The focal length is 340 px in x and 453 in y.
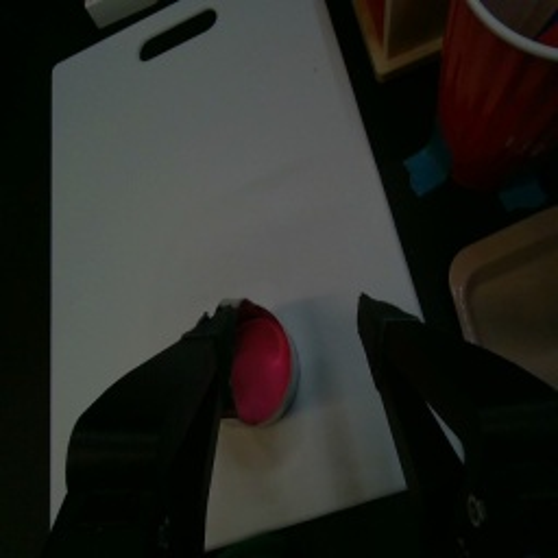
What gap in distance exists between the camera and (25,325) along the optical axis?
280 mm

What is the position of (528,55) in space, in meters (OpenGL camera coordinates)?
(0.095, 0.064, -0.128)

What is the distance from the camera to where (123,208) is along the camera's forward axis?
0.935 ft

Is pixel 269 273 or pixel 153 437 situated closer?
pixel 153 437

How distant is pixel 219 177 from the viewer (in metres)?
0.269

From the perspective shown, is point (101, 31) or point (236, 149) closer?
point (236, 149)

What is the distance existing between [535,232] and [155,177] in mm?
269

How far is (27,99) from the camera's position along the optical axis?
353 millimetres

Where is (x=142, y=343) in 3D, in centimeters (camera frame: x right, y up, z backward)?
(-9.8, -3.5, -24.9)

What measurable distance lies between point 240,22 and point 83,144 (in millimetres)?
168

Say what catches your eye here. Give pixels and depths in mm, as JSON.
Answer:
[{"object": "white board", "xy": [197, 177], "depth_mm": 274}]

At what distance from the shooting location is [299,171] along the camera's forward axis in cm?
25.3

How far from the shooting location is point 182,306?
0.249m

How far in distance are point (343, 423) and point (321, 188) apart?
12.2 cm

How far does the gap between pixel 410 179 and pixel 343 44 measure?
0.351ft

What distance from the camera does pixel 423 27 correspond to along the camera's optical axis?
0.236 m

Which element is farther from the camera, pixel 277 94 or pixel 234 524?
pixel 277 94

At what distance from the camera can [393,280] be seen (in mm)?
218
